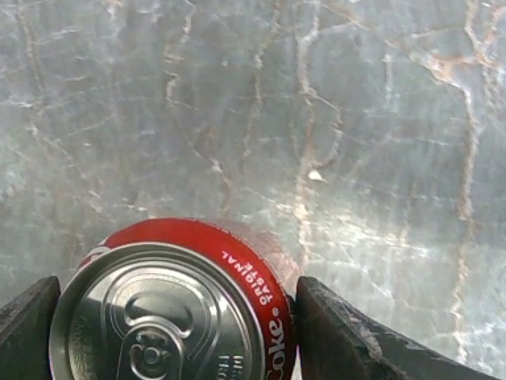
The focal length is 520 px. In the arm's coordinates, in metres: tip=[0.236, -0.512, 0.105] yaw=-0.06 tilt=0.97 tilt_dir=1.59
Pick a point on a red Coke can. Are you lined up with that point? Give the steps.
Red Coke can: pixel (177, 355)
Going straight down, the gripper lands at: (179, 288)
Gap right in the image ≈ 0.004 m
Gap up in the image ≈ -0.014 m
Image right, in the arm's axes = (cos(yaw), sin(yaw)) = (cos(-0.06), sin(-0.06)) = (0.998, -0.060)
Image up, in the arm's axes = (-sin(yaw), cos(yaw)) = (0.060, 0.998)
Move = gap right × image right + gap up × image up = 0.004 × (0.998, -0.060) + (-0.014) × (0.060, 0.998) = (0.003, -0.014) m
New position = tip + move = (0.236, -0.512) + (0.003, -0.014) = (0.239, -0.526) m
Length of the move = √(0.003² + (-0.014)²) = 0.014 m
Lined up (within 0.02 m)? 0.014 < 0.02, so yes
